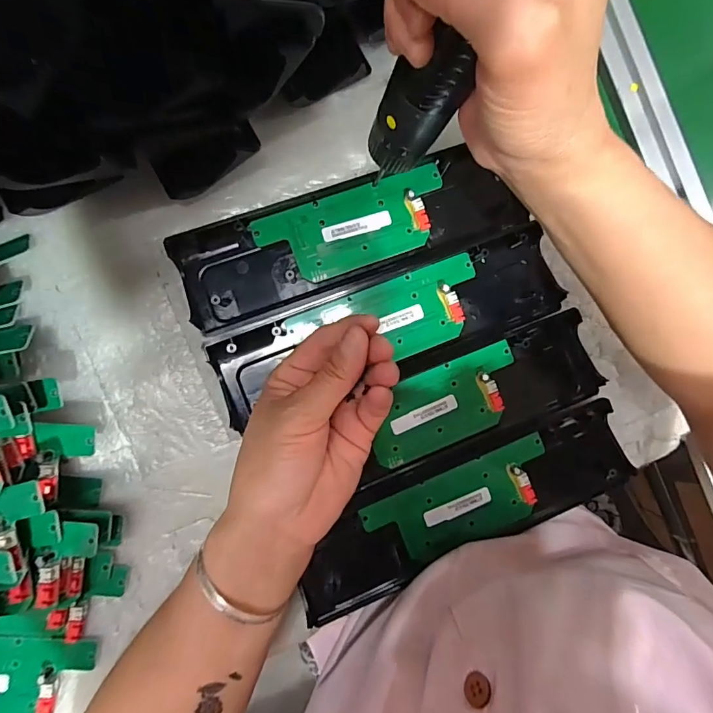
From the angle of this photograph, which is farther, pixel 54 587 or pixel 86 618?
pixel 86 618

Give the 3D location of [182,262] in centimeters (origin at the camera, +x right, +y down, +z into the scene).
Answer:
(-11.6, -6.4, 28.5)

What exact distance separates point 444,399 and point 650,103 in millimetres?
296

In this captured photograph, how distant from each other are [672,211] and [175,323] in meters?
0.294

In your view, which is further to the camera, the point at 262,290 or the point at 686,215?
the point at 262,290

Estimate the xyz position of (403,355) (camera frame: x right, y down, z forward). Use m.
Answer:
(0.034, -0.001, 0.298)

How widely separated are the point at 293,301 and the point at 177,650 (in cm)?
20.8

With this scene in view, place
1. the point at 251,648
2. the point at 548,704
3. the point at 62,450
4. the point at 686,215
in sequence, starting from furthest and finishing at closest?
1. the point at 62,450
2. the point at 251,648
3. the point at 686,215
4. the point at 548,704

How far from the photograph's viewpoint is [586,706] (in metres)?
0.151

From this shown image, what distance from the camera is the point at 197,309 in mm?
288

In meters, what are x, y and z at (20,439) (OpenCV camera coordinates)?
(-0.197, 0.048, 0.263)

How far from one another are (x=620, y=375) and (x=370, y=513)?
0.721ft

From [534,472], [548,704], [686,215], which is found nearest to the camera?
[548,704]

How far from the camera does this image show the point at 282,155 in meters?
0.299

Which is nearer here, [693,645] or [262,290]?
[693,645]

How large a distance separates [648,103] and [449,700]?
42.2 cm

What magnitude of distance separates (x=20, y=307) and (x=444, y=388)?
0.945 feet

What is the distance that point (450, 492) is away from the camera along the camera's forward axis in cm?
30.2

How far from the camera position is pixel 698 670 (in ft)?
0.522

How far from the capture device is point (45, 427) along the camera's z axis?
0.893 feet

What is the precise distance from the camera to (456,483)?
0.303 meters

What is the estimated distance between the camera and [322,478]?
0.737ft

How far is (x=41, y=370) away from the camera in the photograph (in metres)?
0.293
